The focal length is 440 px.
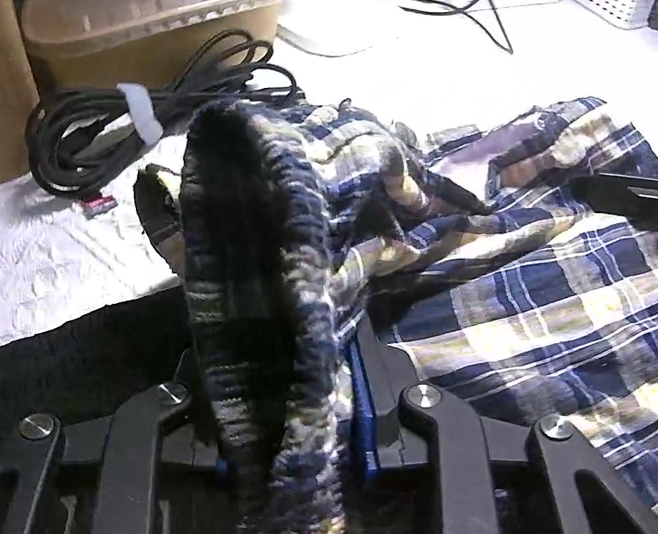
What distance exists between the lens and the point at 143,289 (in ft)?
0.515

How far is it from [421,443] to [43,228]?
0.176 meters

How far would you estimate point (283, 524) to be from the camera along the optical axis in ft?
0.248

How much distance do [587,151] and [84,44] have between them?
0.241m

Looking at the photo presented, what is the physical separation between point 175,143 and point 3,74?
94 mm

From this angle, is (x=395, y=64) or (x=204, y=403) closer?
(x=204, y=403)

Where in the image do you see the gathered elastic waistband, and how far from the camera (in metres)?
(247, 229), 0.077 metres

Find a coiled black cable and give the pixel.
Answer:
(65, 178)

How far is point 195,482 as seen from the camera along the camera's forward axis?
73mm

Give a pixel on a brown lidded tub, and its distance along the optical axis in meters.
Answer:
(154, 7), 0.184 meters

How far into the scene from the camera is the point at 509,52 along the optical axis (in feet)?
0.988

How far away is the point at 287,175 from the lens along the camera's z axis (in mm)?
75

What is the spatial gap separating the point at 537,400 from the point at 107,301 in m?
0.151

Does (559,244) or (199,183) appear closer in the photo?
(199,183)

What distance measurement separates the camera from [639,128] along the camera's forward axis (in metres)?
0.261

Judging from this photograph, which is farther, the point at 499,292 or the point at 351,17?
the point at 351,17

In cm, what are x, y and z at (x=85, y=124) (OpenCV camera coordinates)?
(-11.7, -6.5, 17.9)

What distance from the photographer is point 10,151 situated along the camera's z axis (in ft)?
0.550

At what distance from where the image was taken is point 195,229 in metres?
0.077

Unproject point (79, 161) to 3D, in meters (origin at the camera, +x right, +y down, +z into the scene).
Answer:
(-0.117, -0.046, 0.177)
